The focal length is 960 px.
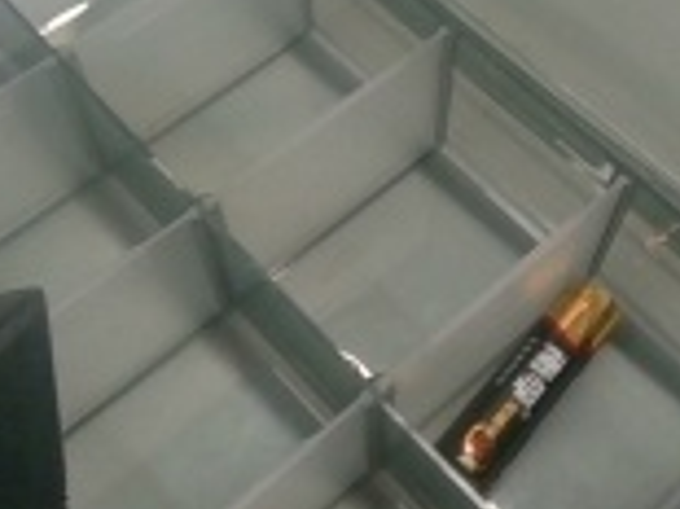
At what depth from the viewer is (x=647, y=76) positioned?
0.777ft

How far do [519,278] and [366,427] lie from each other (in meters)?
0.039

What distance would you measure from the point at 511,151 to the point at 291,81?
5.8 cm

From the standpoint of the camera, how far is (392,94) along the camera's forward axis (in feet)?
0.647

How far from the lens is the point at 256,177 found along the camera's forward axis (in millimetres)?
183

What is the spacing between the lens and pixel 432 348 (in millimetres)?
165

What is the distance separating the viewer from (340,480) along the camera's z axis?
0.182 metres

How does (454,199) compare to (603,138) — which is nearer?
(603,138)

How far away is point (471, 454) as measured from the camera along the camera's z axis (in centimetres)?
18.2

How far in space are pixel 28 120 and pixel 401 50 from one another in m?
0.095

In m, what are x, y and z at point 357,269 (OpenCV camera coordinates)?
(0.004, 0.004, 0.217)

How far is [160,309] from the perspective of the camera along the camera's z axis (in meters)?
0.192

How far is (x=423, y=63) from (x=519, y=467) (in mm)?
85

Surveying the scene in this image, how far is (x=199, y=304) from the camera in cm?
20.2

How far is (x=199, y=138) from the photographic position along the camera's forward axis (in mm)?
237

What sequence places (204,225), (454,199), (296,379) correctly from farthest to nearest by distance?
(454,199)
(296,379)
(204,225)

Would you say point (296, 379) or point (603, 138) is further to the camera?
point (296, 379)

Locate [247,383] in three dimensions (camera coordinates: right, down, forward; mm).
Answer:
(-20, 28, 205)

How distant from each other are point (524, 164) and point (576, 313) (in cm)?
4.8

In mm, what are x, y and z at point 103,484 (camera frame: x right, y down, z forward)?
(-48, 47, 196)

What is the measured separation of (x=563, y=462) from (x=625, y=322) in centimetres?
3.5

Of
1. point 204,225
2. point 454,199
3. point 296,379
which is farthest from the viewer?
point 454,199

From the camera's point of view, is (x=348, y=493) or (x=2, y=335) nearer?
(x=2, y=335)
